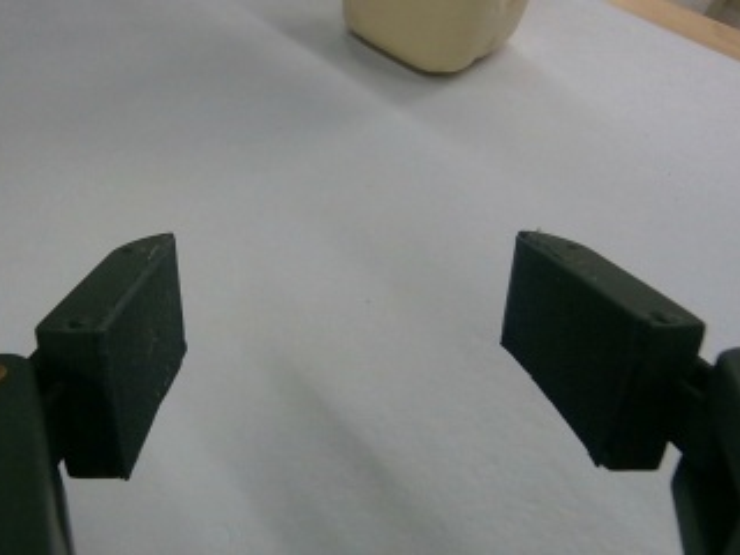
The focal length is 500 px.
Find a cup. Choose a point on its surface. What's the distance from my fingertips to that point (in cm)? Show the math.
Where the fingertips would meet: at (348, 306), depth ~ 11.2 cm
Cup: at (433, 28), depth ~ 24.9 cm
Ahead = object depth - fingertip depth = 24.9 - 11.2 = 13.7 cm
Right of the fingertips ~ 5.3 cm
Down from the fingertips ~ -13.0 cm
Straight-line distance = sqrt(ahead**2 + right**2 + down**2) = sqrt(13.7**2 + 5.3**2 + (-13.0)**2) = 19.6 cm
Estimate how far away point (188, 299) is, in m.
0.178
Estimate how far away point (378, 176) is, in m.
0.223
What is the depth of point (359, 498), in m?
0.142
